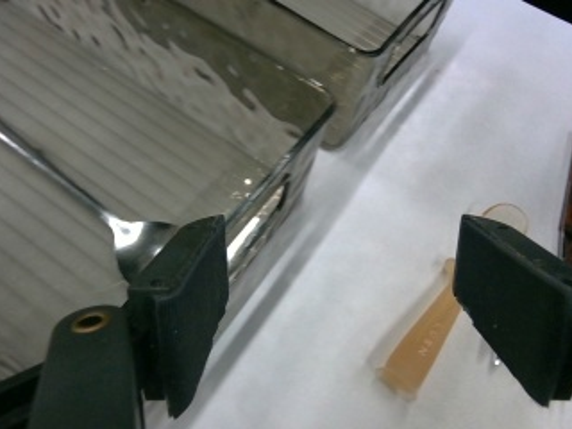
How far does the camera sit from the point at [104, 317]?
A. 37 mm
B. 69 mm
B
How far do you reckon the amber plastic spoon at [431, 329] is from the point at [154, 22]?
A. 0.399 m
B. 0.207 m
B
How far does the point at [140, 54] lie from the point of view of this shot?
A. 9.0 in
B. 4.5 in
A
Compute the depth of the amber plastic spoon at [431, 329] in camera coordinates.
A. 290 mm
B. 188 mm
B
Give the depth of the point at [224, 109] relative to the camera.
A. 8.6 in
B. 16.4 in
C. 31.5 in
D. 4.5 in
A
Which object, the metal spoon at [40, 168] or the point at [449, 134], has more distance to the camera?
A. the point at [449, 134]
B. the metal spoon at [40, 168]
A
